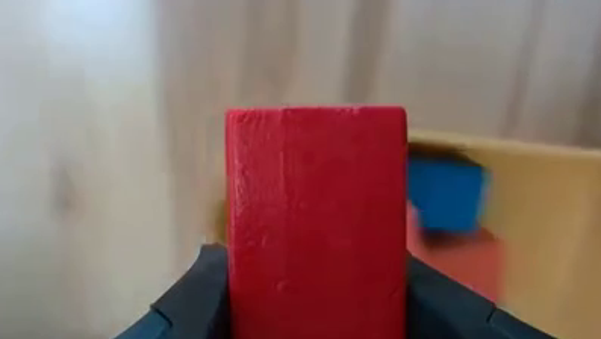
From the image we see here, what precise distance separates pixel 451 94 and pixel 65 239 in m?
0.206

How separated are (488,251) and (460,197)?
0.092 feet

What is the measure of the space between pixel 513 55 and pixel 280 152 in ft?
0.664

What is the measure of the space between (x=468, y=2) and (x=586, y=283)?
155mm

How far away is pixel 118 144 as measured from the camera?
9.07 inches

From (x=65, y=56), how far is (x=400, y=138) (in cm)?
18.9

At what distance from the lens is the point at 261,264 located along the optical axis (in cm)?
7.8

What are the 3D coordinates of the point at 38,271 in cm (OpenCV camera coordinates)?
(-13.7, 5.3, 24.3)

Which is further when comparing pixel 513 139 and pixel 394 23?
pixel 513 139

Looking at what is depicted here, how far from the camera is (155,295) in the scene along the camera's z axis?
256 mm

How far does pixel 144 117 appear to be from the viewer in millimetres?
228

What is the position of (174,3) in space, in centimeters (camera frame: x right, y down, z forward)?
(-5.6, -7.4, 21.6)

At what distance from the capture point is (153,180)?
23.8 cm

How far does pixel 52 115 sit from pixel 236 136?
180mm

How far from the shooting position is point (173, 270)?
253 millimetres

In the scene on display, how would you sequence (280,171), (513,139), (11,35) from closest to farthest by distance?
(280,171), (11,35), (513,139)

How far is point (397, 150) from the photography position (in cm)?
7.9

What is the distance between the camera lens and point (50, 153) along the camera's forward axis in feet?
0.744

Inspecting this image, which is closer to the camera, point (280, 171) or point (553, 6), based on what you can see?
point (280, 171)

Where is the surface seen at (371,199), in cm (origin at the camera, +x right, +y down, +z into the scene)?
(1.1, 0.5, 7.9)

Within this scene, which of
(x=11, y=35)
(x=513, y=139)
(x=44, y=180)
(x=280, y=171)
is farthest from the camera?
(x=513, y=139)

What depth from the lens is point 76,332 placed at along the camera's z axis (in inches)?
10.04

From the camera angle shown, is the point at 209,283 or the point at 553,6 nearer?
the point at 209,283
